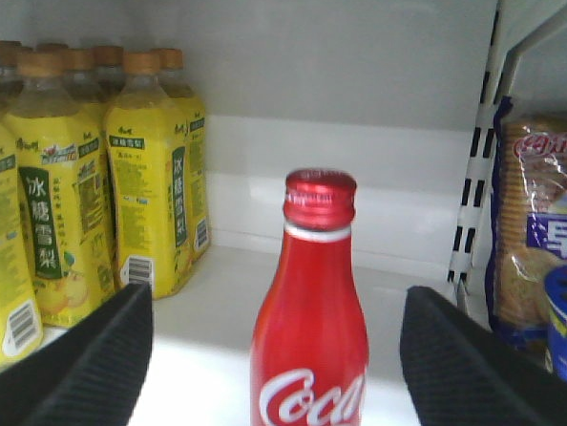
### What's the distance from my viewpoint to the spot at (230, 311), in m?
0.426 m

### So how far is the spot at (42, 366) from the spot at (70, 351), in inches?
0.2 in

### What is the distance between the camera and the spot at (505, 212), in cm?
38.4 cm

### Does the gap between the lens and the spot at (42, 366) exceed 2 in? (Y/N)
Y

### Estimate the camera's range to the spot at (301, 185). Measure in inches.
6.8 in

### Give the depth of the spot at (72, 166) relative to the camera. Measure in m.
0.349 m

